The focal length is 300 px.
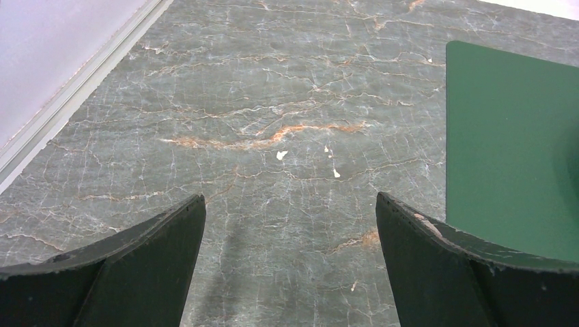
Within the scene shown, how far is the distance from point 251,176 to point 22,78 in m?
0.24

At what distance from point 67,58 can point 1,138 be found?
0.11 metres

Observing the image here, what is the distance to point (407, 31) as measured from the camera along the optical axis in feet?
1.13

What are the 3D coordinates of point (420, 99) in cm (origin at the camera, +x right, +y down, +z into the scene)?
(12.4, -6.4, 28.9)

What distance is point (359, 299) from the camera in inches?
7.49

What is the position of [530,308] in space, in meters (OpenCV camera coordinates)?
(0.044, 0.027, 0.055)

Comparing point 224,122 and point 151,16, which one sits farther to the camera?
point 151,16

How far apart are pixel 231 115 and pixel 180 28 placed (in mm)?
139

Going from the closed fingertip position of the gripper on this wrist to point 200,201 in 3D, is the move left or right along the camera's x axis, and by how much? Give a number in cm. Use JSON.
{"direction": "left", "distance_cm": 4.3}

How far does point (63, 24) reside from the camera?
295 mm

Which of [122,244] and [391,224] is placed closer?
[122,244]

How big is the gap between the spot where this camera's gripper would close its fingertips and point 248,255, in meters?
0.07

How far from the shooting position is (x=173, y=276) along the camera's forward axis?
0.11 metres

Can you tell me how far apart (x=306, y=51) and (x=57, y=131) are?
0.24 metres

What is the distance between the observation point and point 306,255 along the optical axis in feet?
0.67

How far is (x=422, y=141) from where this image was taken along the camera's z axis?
26.1 centimetres

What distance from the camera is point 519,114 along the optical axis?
0.29 metres

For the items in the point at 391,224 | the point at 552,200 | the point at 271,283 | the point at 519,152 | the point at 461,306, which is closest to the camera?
the point at 461,306

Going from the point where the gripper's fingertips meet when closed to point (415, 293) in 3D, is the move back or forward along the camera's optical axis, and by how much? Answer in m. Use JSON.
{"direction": "back", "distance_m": 0.047}

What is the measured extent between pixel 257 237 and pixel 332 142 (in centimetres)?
10.3

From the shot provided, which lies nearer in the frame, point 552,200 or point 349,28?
point 552,200

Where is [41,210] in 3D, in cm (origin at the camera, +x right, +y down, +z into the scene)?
(-18.0, 3.3, 20.8)

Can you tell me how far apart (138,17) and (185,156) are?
8.50 inches

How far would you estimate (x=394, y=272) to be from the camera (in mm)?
123

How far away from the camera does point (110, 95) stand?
0.874 ft

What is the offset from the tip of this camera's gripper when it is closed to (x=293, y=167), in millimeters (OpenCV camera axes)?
(1, -16, 89)

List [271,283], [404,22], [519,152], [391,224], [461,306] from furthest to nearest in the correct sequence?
[404,22] > [519,152] > [271,283] > [391,224] > [461,306]
